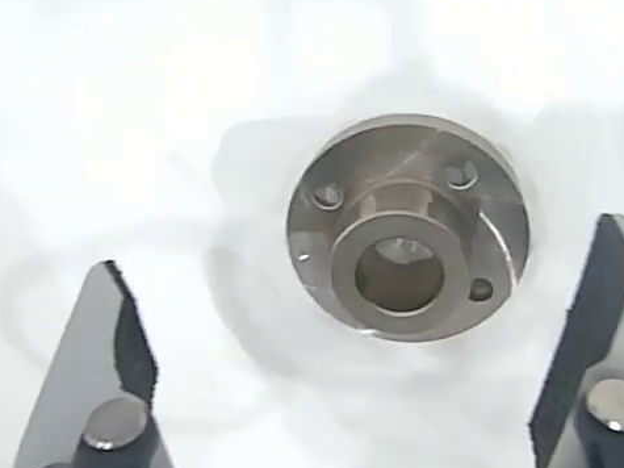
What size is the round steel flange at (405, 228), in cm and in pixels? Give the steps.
Actual span ≈ 5.2 cm
Edge pixels: (288, 228), (528, 228)
Span in pixels = 528 - 288 = 240 px
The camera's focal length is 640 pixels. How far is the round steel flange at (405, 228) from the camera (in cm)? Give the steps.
Distance = focal length * actual span / span in pixels = 640 * 5.2 / 240 = 13.9 cm
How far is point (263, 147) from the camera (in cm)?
14.6
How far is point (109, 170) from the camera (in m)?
0.154
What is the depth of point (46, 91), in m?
0.146
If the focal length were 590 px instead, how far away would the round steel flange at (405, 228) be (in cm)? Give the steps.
Distance = focal length * actual span / span in pixels = 590 * 5.2 / 240 = 12.8 cm
